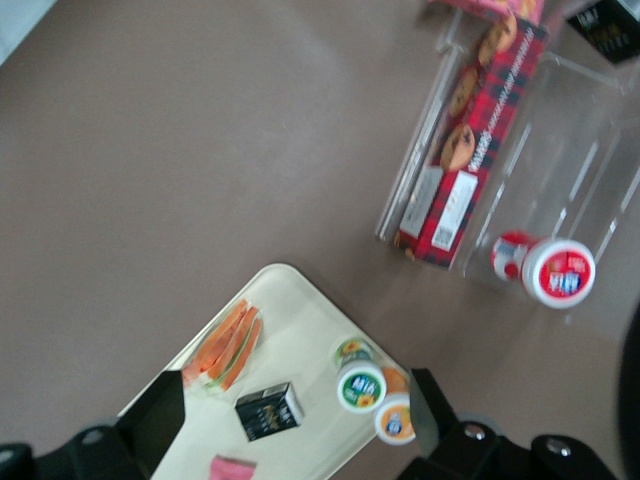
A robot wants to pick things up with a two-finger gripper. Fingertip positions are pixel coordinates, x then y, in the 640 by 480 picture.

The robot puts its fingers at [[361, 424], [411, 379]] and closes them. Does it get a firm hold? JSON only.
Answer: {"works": true}

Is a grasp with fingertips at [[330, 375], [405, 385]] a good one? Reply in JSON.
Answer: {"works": true}

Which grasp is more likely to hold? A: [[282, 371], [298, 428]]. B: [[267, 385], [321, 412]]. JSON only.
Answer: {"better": "A", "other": "finger_hits_object"}

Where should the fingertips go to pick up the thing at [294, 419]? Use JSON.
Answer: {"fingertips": [[253, 378], [276, 436]]}

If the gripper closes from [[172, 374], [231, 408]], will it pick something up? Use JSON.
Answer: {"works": false, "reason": "misses"}

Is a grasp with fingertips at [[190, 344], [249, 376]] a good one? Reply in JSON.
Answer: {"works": true}

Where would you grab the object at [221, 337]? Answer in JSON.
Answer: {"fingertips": [[190, 341], [251, 373]]}

